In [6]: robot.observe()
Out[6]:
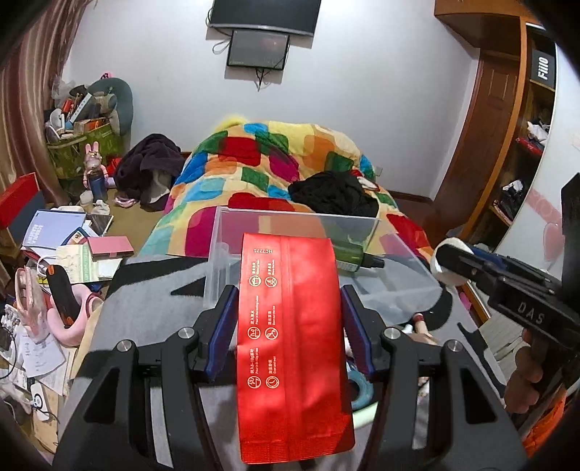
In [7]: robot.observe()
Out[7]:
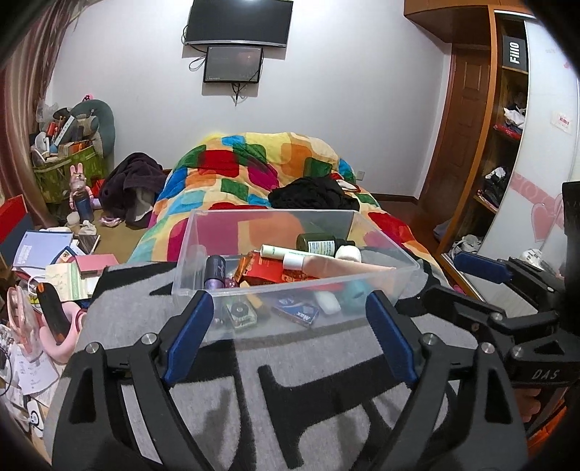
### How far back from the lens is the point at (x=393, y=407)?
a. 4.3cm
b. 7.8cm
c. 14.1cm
c

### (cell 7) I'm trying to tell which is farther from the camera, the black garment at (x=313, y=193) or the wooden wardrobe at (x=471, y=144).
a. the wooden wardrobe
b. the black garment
a

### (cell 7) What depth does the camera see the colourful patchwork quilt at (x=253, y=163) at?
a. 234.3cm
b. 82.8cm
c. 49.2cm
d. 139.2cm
b

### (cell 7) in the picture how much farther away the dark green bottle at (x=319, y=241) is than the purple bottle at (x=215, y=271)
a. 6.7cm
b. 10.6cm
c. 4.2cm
a

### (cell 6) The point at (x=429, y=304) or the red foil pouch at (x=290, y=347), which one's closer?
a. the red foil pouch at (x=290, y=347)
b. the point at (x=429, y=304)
a

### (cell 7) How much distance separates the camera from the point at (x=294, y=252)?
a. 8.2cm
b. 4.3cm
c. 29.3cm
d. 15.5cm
c

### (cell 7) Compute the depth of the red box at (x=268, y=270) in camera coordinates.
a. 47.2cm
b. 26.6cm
b

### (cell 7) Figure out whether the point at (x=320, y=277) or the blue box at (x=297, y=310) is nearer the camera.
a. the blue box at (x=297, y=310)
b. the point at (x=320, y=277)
a

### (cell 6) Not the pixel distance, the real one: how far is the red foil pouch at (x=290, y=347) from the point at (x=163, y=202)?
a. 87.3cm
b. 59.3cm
a

